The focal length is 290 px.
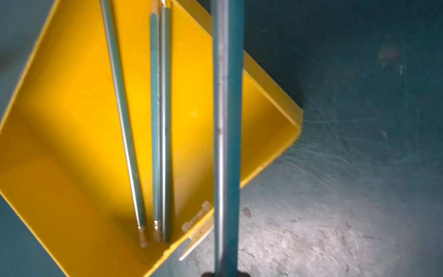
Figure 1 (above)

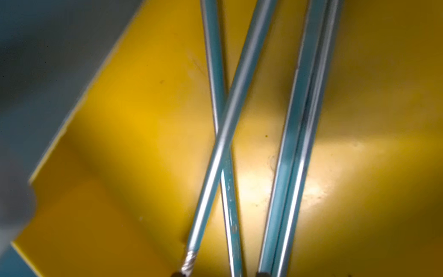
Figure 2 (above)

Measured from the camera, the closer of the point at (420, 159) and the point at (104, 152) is the point at (420, 159).
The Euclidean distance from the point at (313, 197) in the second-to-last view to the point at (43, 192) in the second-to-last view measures 0.21 meters.
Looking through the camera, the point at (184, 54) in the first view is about 0.21 meters away.
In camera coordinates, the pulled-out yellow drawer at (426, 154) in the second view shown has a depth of 0.12 meters.
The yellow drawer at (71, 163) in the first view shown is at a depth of 0.25 meters.
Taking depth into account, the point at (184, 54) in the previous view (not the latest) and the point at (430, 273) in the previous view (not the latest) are 0.21 meters apart.
